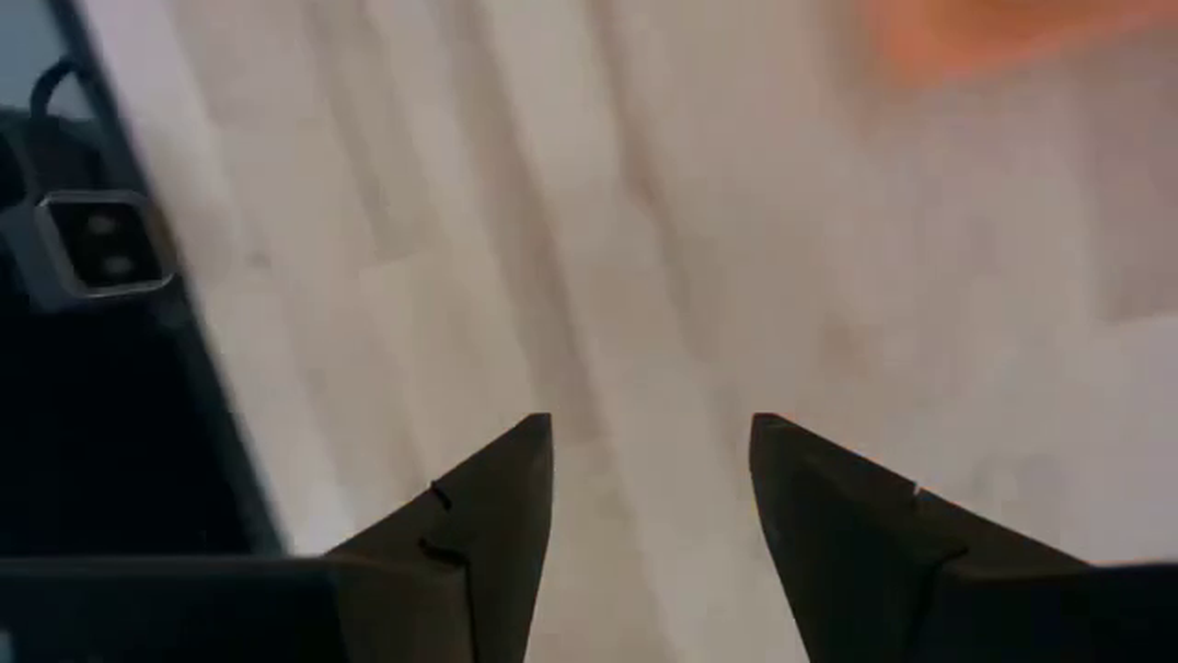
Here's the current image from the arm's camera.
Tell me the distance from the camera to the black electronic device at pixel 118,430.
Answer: It's 30.9 cm away.
